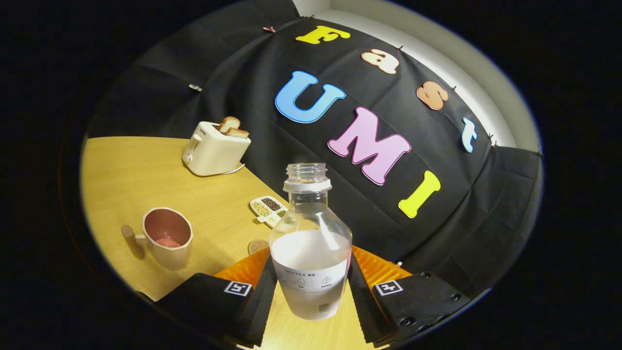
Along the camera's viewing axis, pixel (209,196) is 39.7 centimetres out.
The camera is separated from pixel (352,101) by 65.2 centimetres.
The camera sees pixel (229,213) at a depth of 38.5 centimetres.
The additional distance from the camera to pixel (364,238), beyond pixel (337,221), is 64.1 centimetres.
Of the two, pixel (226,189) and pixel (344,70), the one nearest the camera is pixel (226,189).
